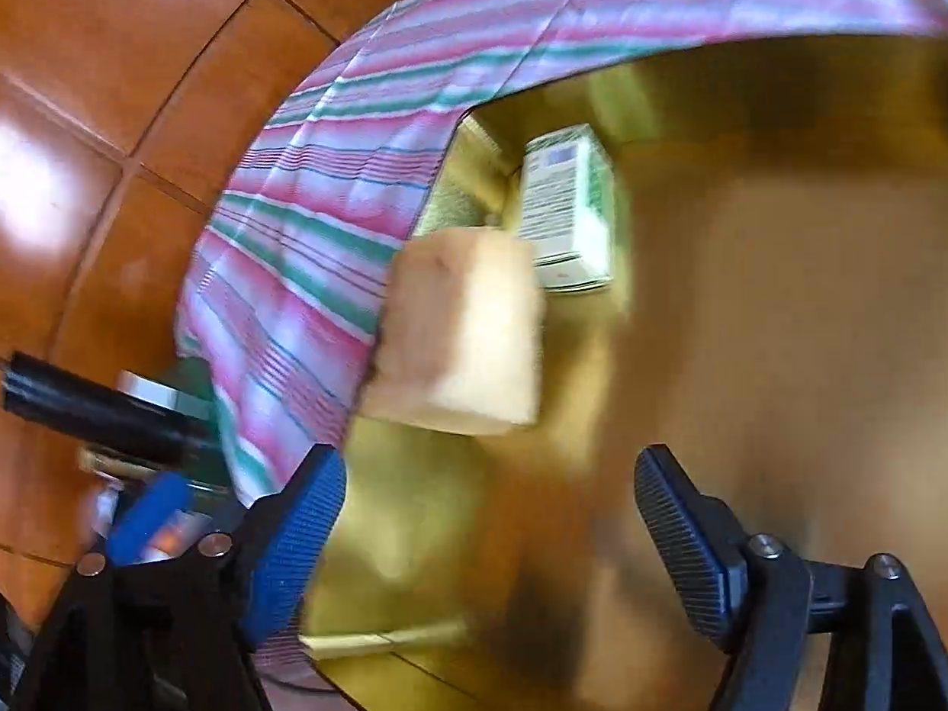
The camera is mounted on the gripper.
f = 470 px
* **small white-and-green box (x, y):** (567, 207)
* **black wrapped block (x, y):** Not in this picture.
